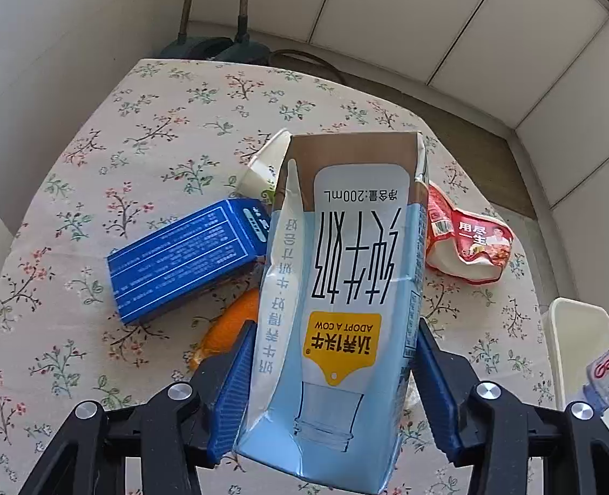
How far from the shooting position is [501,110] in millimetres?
967

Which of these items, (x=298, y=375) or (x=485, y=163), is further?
(x=485, y=163)

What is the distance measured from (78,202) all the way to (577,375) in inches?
31.82

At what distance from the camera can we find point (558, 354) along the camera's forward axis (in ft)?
1.084

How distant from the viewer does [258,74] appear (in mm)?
406

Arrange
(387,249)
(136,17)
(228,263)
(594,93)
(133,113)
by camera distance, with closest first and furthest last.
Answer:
1. (387,249)
2. (228,263)
3. (133,113)
4. (136,17)
5. (594,93)

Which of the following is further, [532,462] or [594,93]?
[594,93]

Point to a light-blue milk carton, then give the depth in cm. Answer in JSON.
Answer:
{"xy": [342, 304], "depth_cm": 10.3}

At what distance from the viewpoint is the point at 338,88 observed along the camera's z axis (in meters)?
0.440

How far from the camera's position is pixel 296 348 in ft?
0.347

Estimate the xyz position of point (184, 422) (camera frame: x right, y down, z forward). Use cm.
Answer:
(-3.0, 4.2, 7.0)

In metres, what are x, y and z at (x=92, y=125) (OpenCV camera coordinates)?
(-0.256, -0.142, 0.318)

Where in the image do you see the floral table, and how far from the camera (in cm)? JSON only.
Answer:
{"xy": [67, 352], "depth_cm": 20.9}

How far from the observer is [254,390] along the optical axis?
4.06 inches

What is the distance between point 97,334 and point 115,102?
0.286 meters

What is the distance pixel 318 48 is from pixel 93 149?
82.6 cm

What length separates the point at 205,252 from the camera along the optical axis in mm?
235

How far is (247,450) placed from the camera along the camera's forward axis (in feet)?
0.306

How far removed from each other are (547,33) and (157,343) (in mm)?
1210
